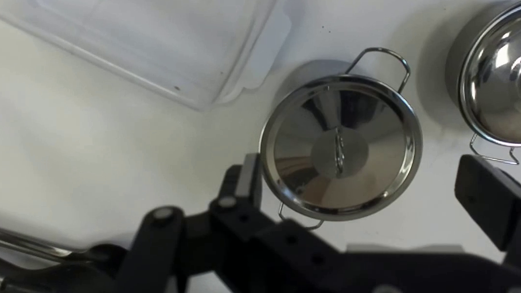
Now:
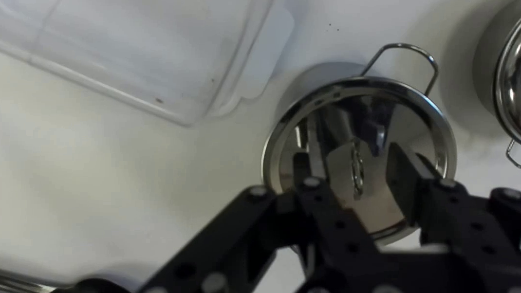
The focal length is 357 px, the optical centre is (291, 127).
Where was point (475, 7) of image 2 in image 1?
[449, 16]
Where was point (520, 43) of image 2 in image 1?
[482, 49]
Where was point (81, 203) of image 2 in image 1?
[100, 175]
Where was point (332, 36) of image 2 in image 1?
[324, 37]
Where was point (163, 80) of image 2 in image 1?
[176, 70]
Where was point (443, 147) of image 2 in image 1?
[411, 136]
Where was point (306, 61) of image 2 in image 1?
[301, 58]
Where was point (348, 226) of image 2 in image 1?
on the gripper
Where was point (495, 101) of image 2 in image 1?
[459, 99]
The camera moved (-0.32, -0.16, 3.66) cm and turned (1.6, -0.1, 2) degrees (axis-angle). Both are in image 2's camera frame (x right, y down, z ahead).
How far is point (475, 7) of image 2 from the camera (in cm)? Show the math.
Match in image 1: (449, 16)
Lens distortion: small
With the camera's turn undone = (449, 16) rotated by (-1.6, 0.1, -2) degrees = (445, 21)
Parallax in x = 445 - 475 = -30 px
Pixels from centre = 445 - 291 = 154 px
Depth = (focal length * move right - pixels from centre * move ahead) / parallax = (357 * (-0.32) - 154 * 3.66) / (-30) = (-114.24 - 563.64) / (-30) = -677.88 / (-30) = 22.6 cm
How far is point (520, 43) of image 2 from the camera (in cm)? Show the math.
Match in image 1: (482, 49)
Lens distortion: small
With the camera's turn undone = (482, 49) rotated by (-1.6, 0.1, -2) degrees = (479, 53)
Parallax in x = 479 - 520 = -41 px
Pixels from centre = 479 - 291 = 188 px
Depth = (focal length * move right - pixels from centre * move ahead) / parallax = (357 * (-0.32) - 188 * 3.66) / (-41) = (-114.24 - 688.08) / (-41) = -802.32 / (-41) = 19.6 cm
